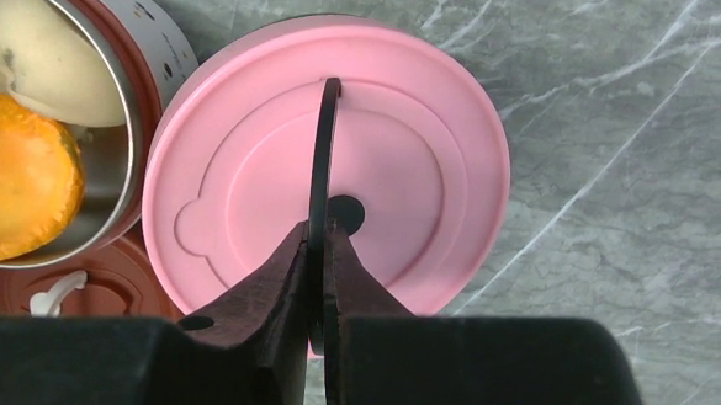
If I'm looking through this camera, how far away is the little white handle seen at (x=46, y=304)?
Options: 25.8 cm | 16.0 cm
25.8 cm
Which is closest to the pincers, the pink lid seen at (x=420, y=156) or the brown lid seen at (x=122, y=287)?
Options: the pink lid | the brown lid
the pink lid
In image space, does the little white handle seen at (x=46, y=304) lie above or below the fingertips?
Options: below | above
below
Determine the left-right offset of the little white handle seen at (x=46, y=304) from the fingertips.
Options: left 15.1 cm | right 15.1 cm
left 15.1 cm
